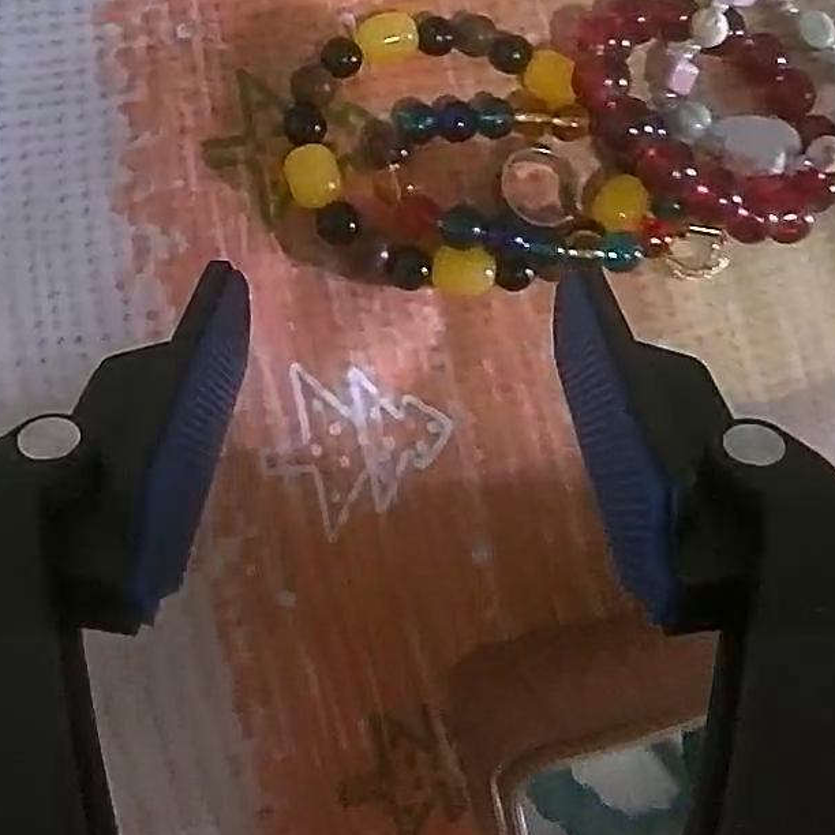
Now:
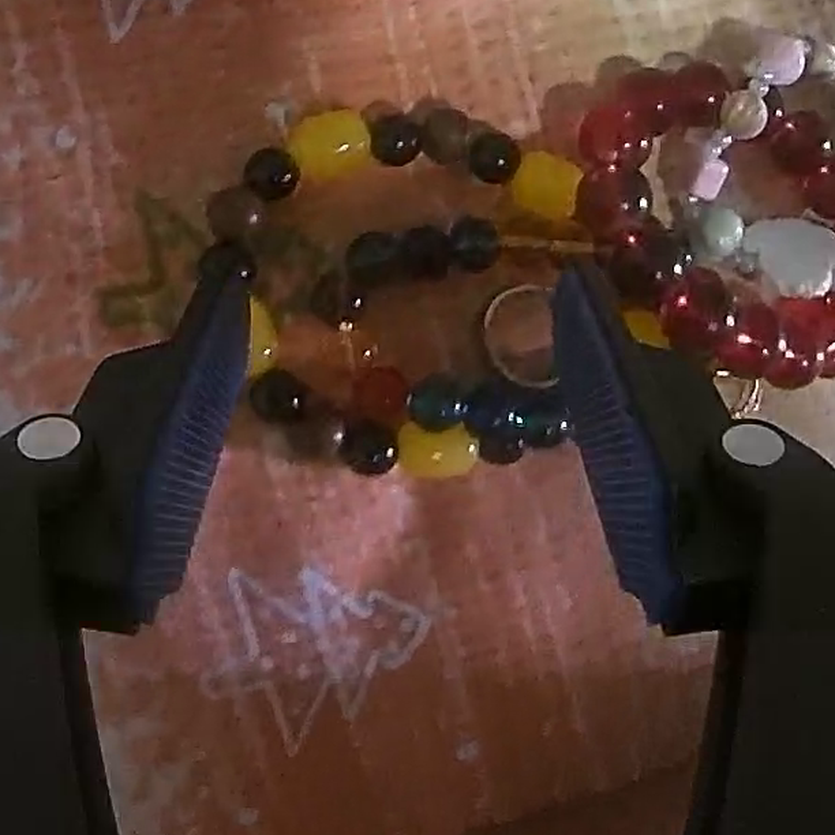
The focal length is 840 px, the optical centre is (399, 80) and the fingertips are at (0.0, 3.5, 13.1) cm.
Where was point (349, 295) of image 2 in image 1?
[396, 148]
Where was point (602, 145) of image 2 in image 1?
[594, 43]
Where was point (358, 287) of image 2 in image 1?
[404, 142]
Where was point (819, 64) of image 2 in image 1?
out of view
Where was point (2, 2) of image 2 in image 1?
out of view
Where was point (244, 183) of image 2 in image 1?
[320, 63]
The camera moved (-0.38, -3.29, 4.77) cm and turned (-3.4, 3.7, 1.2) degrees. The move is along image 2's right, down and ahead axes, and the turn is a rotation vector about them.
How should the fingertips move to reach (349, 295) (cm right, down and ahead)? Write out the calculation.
Match in image 1: (396, 148)
Lens distortion: small
With the camera's turn undone = (396, 148) rotated by (3.4, -3.7, -1.2) degrees = (343, 99)
Disparity in y = 99 - 295 = -196 px
Pixels from centre = 99 - 80 = 19 px
Depth = (focal length * move down - pixels from centre * move ahead) / disparity = (840 * (-3.29) - 19 * 4.77) / (-196) = (-2763.6 - 90.63) / (-196) = -2854.23 / (-196) = 14.6 cm
Right of the camera = (x - centre x) * depth / focal length = (349 - 399) * 14.6 / 840 = -0.9 cm
Down from the camera = (y - centre y) * depth / focal length = (295 - 80) * 14.6 / 840 = 3.7 cm
From the fingertips = (right, down, depth) - fingertips = (-0.9, 3.7, 14.6) - (0.0, 3.5, 13.1) = (-0.9, 0.2, 1.5) cm
Is that point where the fingertips would close? maybe
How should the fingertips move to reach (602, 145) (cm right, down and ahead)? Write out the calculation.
Match in image 1: (594, 43)
Lens distortion: small
With the camera's turn undone = (594, 43) rotated by (3.4, -3.7, -1.2) degrees = (537, -10)
Disparity in y = -10 - 145 = -155 px
Pixels from centre = -10 - 80 = -90 px
Depth = (focal length * move down - pixels from centre * move ahead) / disparity = (840 * (-3.29) - (-90) * 4.77) / (-155) = (-2763.6 - (-429.3)) / (-155) = -2334.3 / (-155) = 15.1 cm
Right of the camera = (x - centre x) * depth / focal length = (602 - 399) * 15.1 / 840 = 3.6 cm
Down from the camera = (y - centre y) * depth / focal length = (145 - 80) * 15.1 / 840 = 1.2 cm
From the fingertips = (right, down, depth) - fingertips = (3.6, 1.2, 15.1) - (0.0, 3.5, 13.1) = (3.6, -2.3, 2.0) cm
Is that point where the fingertips would close? no
